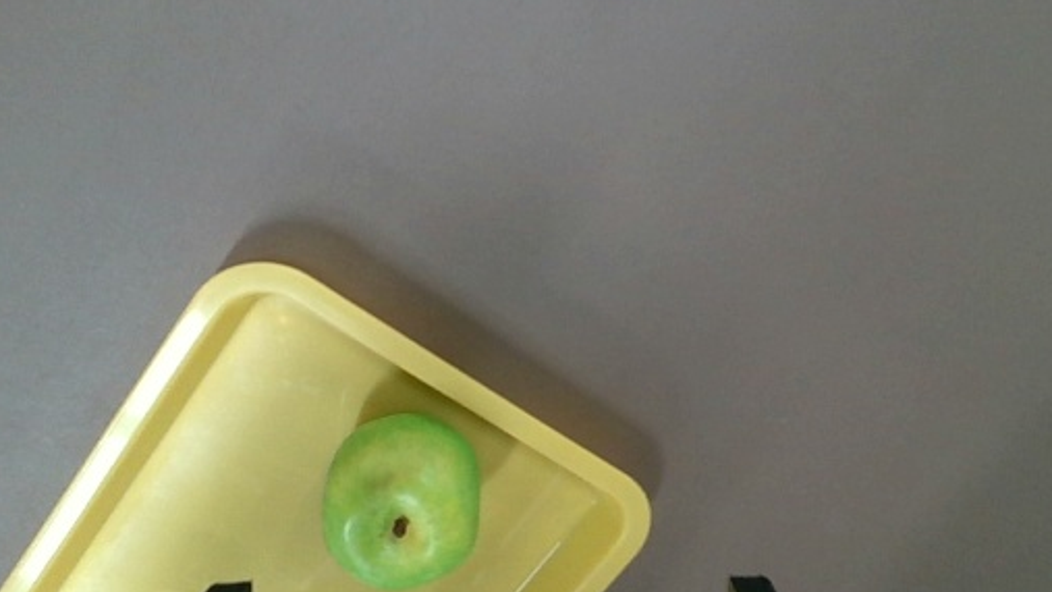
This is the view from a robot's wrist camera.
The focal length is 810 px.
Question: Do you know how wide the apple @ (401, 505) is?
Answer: 0.071 meters.

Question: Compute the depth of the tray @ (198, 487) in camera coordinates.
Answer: 0.418 meters.

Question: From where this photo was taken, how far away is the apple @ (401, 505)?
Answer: 0.364 meters.

